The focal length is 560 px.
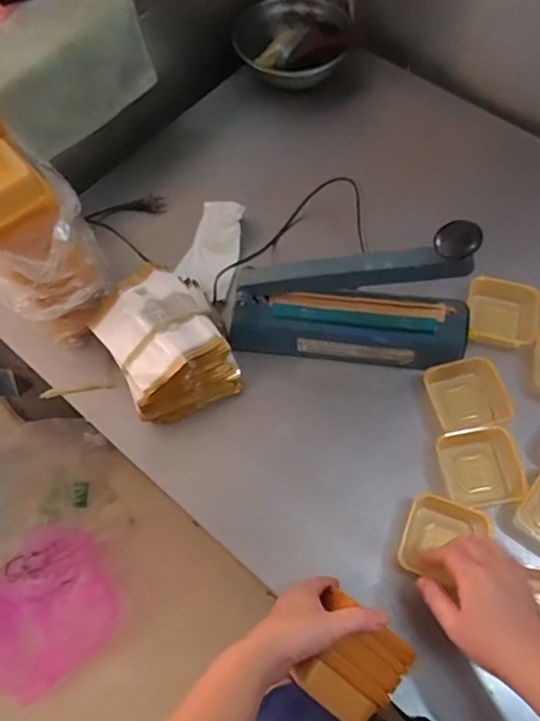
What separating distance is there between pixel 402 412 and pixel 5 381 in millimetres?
951

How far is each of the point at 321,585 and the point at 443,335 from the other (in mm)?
316

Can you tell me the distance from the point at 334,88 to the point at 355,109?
0.050 meters

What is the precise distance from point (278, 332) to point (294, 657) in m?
0.377

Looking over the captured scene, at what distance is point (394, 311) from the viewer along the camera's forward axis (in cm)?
66.3

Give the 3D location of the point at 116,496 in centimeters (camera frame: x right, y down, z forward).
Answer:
(-39.7, 35.3, 143.6)

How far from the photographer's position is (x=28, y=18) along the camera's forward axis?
80.6cm

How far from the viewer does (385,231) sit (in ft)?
3.066

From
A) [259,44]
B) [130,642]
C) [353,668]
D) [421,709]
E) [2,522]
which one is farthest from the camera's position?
[2,522]

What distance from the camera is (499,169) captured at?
0.925m

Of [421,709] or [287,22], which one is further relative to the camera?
[287,22]

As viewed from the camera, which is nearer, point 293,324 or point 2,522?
point 293,324

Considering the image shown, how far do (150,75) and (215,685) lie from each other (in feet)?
2.870

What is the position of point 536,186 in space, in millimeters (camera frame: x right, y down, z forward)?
(431, -281, 901)

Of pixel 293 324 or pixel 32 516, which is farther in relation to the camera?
pixel 32 516

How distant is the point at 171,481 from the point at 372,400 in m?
0.277

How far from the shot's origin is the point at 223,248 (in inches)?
31.52

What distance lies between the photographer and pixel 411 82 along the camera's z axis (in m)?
0.949

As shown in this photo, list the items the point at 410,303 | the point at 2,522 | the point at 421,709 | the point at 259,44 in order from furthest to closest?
the point at 2,522 > the point at 259,44 > the point at 410,303 > the point at 421,709

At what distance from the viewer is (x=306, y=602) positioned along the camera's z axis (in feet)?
1.696

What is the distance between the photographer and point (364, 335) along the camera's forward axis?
686 millimetres

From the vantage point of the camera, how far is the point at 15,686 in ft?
3.955

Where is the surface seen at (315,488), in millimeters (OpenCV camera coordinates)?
(57, 160, 688)
